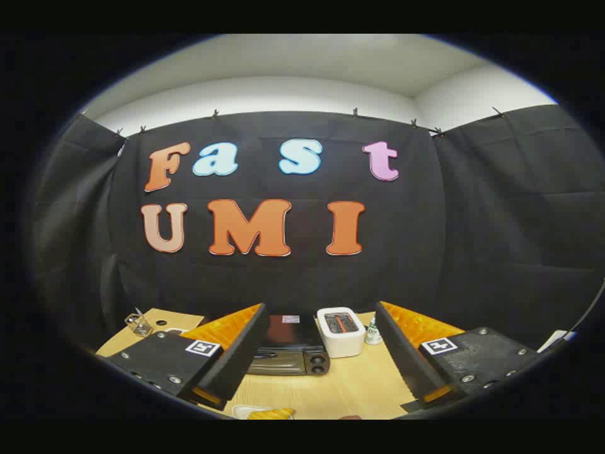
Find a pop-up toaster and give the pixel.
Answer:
(341, 331)

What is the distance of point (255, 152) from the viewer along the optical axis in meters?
1.05

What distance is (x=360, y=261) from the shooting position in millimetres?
1020

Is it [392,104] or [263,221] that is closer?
[263,221]

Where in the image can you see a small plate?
(242, 410)

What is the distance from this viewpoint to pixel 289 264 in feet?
3.35

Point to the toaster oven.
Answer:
(288, 353)

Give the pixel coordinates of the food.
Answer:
(270, 413)

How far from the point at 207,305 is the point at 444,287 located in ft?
4.65

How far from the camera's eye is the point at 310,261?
1.02m

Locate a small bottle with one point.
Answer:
(372, 332)

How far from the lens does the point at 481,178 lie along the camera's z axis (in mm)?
810

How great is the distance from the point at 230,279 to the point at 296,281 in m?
0.35

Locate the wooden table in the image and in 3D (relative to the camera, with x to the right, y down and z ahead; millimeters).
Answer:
(355, 385), at (140, 533, 413)

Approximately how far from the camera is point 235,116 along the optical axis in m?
1.06

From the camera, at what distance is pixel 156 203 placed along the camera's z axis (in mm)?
1025

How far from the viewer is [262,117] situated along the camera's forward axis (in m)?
1.07

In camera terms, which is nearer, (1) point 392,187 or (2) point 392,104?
(1) point 392,187

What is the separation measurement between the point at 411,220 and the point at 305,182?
2.090 ft

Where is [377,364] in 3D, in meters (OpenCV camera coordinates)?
(0.238, 0.532, 0.511)

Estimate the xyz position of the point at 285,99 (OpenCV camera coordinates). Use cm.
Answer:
(-17.5, -124.7, 144.7)

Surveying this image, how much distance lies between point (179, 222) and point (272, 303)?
727 mm

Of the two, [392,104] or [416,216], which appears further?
[392,104]
